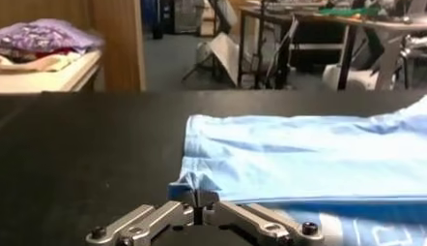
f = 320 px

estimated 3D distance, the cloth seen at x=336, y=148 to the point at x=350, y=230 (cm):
14
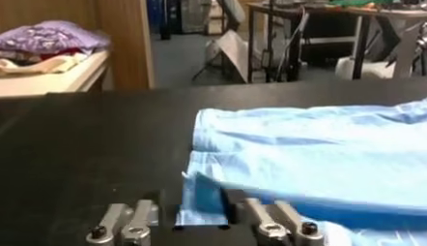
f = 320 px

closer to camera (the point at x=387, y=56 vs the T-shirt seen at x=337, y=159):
T-shirt seen at x=337, y=159
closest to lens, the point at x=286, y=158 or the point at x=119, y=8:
point at x=286, y=158
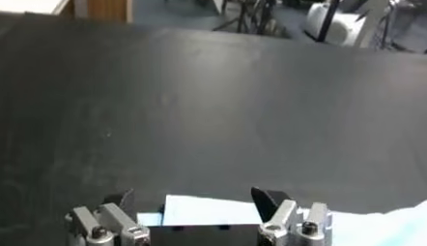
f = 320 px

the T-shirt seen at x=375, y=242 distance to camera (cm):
26
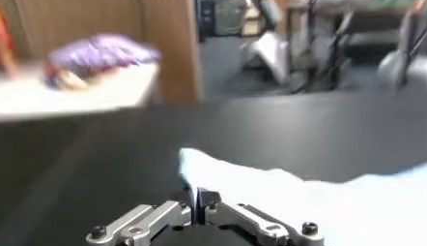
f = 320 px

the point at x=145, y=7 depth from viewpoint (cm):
129
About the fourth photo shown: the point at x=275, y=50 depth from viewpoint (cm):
331
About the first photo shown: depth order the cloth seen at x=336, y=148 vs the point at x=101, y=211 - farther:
cloth seen at x=336, y=148
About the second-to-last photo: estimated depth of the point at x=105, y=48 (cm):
45
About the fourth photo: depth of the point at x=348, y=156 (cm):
41
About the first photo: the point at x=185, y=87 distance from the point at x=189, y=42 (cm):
246
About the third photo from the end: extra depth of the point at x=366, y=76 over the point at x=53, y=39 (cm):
195
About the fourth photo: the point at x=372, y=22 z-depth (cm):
365
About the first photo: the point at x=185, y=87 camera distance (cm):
311
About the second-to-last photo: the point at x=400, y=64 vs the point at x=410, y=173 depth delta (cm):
25
